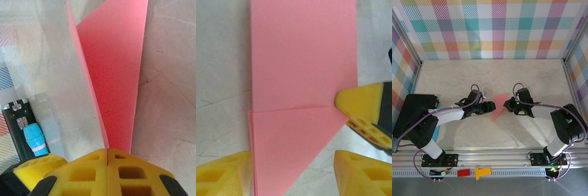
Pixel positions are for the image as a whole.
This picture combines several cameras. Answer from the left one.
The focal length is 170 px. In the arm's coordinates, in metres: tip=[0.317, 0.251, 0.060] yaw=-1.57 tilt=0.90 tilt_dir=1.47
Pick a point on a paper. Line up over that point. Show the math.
Paper: pixel (115, 61)
Where the gripper would land: (160, 127)
Error right in the picture ≈ -0.038 m
Error up in the picture ≈ 0.044 m
Picture right, in the arm's axes = (cos(yaw), sin(yaw)) = (cos(-1.57), sin(-1.57)) = (0.001, -1.000)
Picture up, in the arm's axes = (-sin(yaw), cos(yaw)) = (1.000, 0.001)
Move = error right × picture right + error up × picture up = -0.038 × (0.001, -1.000) + 0.044 × (1.000, 0.001) = (0.044, 0.038) m
Target = tip + move = (0.317, 0.251) + (0.044, 0.038) = (0.361, 0.289) m
Distance to move = √(0.044² + 0.038²) = 0.058 m
Lined up to begin with (within 0.02 m)? 0.058 ≥ 0.02, so no
